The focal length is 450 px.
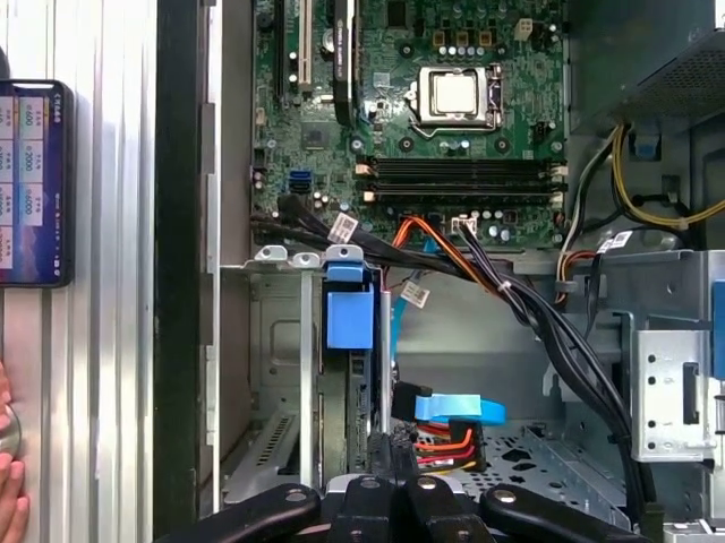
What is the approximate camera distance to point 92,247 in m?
0.367

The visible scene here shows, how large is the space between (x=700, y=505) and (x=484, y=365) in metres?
0.171

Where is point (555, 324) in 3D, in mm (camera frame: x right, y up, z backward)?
(118, -29, -273)

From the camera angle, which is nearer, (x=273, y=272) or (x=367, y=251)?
(x=273, y=272)

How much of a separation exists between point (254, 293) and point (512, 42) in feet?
0.942

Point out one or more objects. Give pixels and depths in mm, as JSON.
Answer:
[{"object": "disk", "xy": [348, 311], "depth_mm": 208}, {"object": "slatted table", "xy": [113, 338], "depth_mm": 367}, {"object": "phone", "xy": [35, 181], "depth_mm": 353}]

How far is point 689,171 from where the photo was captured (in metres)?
0.359

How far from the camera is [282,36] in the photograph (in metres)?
0.343

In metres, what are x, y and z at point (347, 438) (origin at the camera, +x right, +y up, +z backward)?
(-0.007, -0.077, -0.213)

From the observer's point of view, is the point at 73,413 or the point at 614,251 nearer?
the point at 614,251

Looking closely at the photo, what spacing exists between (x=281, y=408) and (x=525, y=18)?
366 mm

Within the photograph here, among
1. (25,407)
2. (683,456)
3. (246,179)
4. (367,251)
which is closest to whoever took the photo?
(683,456)

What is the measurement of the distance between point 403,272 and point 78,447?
1.006 feet

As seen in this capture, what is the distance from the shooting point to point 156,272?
191 millimetres

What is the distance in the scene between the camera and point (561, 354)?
250mm

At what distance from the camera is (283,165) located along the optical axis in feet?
1.143

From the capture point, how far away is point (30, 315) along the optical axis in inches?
14.39

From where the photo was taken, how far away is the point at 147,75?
0.368 metres
